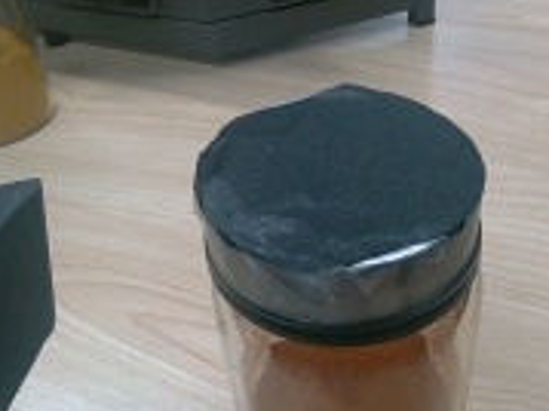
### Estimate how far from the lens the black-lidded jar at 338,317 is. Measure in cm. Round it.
The depth is 11 cm.

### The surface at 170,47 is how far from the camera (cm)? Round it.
About 38 cm.

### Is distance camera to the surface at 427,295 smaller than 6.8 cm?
no

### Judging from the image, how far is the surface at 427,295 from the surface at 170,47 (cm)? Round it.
Roughly 30 cm in a straight line.

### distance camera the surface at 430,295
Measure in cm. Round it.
Approximately 11 cm.

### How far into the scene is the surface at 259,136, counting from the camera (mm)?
Roughly 130 mm from the viewpoint.

